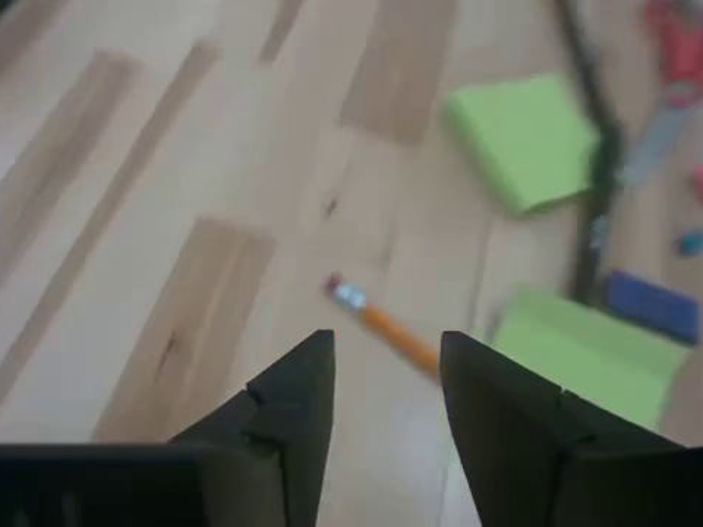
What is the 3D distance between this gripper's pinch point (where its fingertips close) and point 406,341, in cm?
9.5

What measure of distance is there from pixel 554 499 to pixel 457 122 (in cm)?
22.0

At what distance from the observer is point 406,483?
0.182 m

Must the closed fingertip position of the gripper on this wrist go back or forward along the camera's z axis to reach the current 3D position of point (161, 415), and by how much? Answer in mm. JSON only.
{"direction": "forward", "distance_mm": 70}

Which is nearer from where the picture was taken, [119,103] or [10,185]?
[10,185]

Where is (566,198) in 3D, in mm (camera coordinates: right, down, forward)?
(110, -34, 246)

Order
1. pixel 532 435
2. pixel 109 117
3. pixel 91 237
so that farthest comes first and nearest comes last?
1. pixel 109 117
2. pixel 91 237
3. pixel 532 435

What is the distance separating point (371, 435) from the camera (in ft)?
0.614

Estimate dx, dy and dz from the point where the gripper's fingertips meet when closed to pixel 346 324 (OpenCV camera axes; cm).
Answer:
(-1.1, 0.7, 9.5)

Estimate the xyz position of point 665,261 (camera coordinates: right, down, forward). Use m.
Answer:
(0.160, -0.001, 0.242)

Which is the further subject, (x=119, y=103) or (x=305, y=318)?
(x=119, y=103)

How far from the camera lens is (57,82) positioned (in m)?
0.232

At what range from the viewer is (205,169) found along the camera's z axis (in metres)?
0.225

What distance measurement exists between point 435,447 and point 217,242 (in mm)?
127

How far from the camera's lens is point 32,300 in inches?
7.43

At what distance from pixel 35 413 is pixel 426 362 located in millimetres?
152

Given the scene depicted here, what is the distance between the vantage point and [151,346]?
0.619 ft

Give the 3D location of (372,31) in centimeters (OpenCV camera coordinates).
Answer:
(1.2, -13.6, 27.8)

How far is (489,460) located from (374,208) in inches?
6.36

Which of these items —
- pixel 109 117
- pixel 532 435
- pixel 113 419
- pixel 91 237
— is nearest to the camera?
pixel 532 435

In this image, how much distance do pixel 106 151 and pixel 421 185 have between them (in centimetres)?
15.2

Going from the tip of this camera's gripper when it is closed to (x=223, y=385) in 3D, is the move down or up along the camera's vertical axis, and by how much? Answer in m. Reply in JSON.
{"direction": "down", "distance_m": 0.029}

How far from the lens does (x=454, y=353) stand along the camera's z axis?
95 millimetres

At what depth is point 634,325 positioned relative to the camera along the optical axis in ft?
0.727

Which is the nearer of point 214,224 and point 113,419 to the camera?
point 113,419

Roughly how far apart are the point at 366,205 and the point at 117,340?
0.406 ft

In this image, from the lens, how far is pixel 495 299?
21.9cm
